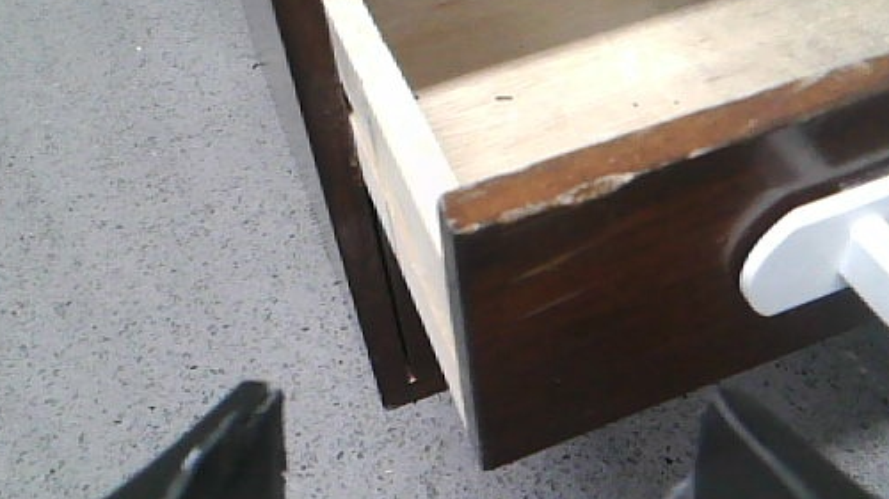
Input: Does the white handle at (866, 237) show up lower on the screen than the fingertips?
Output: no
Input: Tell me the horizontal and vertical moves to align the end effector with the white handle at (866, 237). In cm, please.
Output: right: 7.0, up: 0.8
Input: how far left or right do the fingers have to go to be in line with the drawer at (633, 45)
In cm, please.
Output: right: 5.0
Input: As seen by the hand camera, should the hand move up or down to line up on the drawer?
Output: up
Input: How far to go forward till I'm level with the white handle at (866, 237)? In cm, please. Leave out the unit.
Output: 5.1
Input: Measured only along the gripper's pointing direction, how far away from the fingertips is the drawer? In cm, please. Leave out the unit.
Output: 18.9
